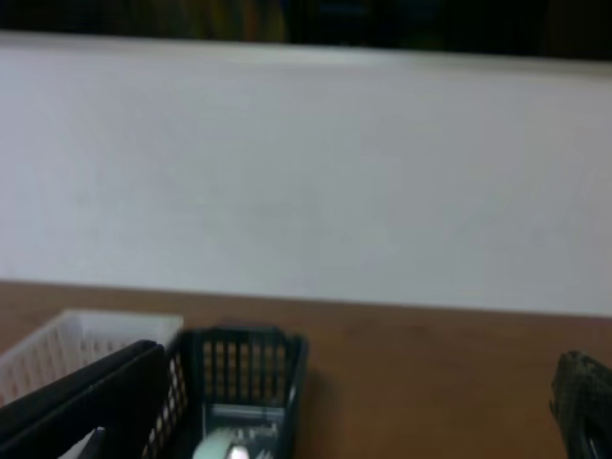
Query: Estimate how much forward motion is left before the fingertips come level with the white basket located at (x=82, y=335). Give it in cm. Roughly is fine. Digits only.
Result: 24
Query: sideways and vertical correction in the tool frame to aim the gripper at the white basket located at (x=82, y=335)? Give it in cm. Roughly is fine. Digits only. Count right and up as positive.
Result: [-27, -19]
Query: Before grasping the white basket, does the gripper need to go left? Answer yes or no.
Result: yes
